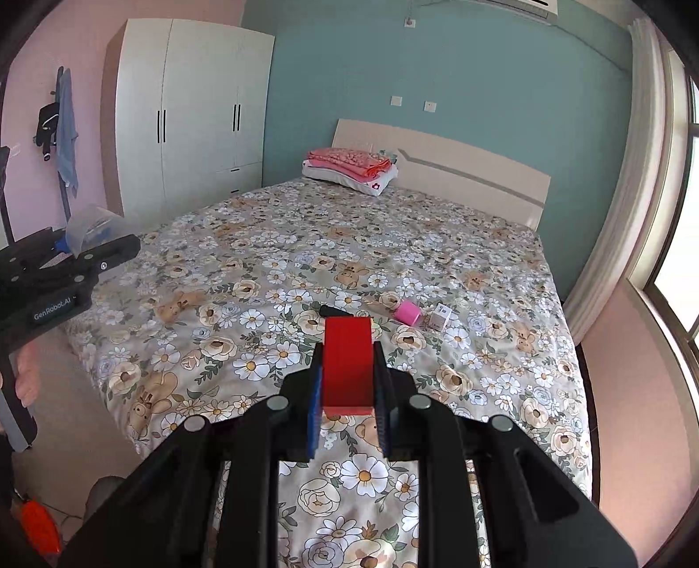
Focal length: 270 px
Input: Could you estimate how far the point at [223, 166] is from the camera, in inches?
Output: 86.1
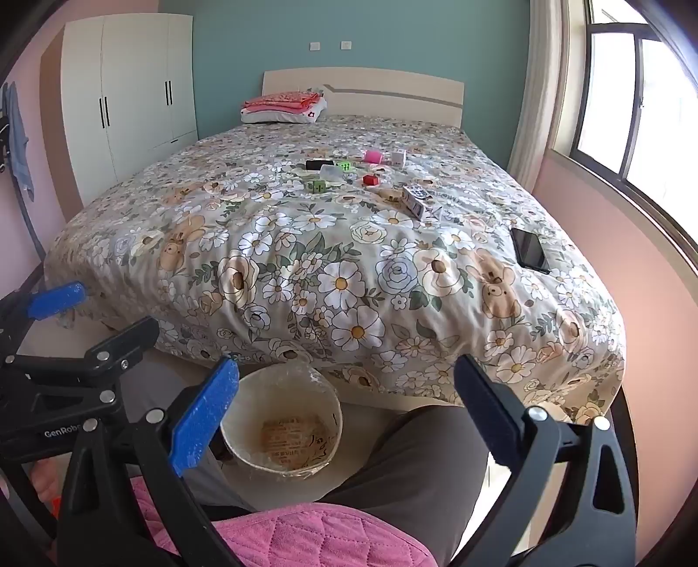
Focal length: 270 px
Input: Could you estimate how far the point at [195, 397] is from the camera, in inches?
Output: 2.9
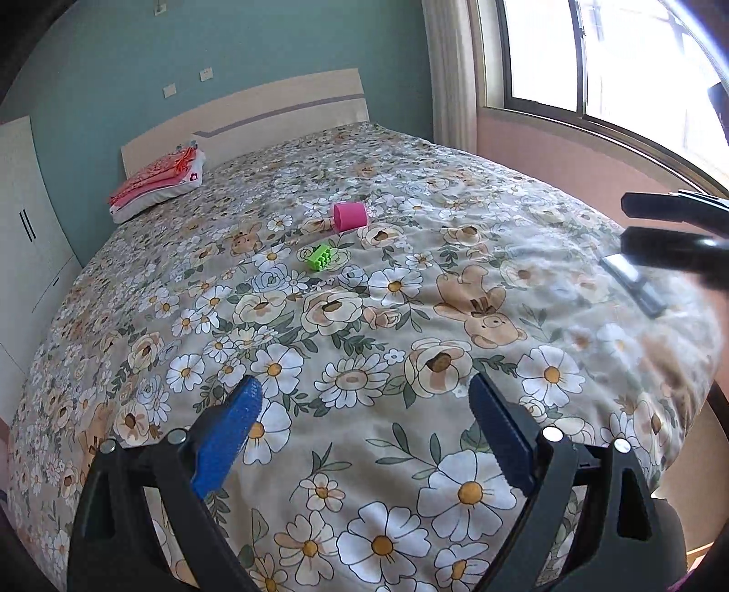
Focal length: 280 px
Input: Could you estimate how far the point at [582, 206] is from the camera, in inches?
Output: 20.7
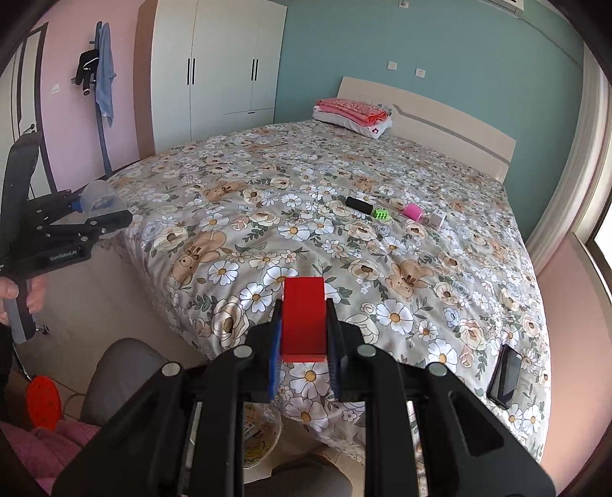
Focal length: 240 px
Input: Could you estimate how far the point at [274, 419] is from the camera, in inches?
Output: 16.7
